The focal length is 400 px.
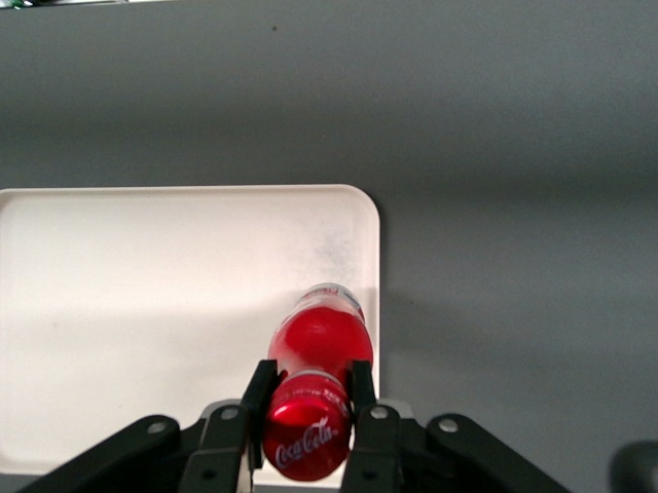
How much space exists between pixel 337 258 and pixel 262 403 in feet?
0.77

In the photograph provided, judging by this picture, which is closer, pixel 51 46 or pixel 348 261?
pixel 348 261

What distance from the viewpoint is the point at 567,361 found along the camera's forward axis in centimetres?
34.4

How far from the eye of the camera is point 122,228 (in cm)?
37.1

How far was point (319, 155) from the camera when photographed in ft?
1.18

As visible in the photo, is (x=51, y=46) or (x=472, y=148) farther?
(x=51, y=46)

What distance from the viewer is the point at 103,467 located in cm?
9.0

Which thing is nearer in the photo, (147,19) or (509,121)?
(509,121)

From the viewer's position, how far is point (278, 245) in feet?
1.18

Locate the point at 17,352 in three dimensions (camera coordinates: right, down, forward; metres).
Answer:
(-0.303, 0.102, 0.377)

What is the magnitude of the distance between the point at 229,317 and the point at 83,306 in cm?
14.3

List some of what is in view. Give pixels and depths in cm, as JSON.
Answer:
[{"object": "tray", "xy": [155, 309], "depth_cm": 36.8}, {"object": "coke bottle", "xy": [320, 344], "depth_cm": 15.5}]

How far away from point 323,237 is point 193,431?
0.858 feet

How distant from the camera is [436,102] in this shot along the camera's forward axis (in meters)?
0.35

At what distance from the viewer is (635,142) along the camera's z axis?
1.120ft

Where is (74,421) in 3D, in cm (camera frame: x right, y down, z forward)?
(-24.6, 16.6, 37.2)

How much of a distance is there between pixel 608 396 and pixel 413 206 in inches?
9.31

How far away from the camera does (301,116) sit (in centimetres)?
36.2
